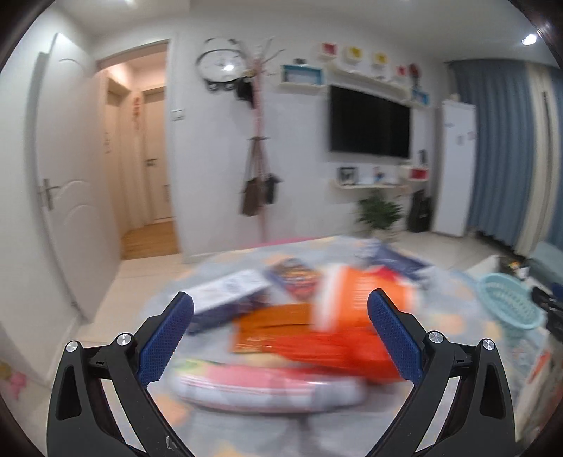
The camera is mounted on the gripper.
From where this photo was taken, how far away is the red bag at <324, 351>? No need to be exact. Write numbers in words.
Seventeen centimetres.

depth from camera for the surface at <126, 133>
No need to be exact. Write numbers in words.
Two hundred twenty-two centimetres.

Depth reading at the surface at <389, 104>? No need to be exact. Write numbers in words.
One hundred seventy centimetres.

